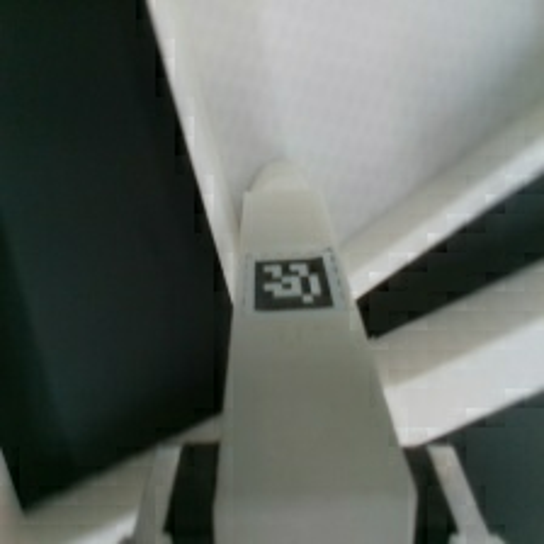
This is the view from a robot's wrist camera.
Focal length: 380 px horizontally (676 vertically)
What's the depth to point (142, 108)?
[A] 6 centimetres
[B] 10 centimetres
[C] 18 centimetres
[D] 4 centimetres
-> C
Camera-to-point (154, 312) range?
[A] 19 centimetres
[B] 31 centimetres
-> A
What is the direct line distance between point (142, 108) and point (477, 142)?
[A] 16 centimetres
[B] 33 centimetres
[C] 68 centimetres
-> A
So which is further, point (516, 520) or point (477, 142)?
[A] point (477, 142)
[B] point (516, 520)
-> B
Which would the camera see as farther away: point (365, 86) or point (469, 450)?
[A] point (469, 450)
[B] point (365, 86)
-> A
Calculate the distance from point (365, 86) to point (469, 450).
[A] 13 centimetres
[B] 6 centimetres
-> A
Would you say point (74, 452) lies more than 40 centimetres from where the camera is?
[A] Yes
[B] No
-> B
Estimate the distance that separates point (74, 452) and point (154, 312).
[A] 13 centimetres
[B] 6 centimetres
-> B
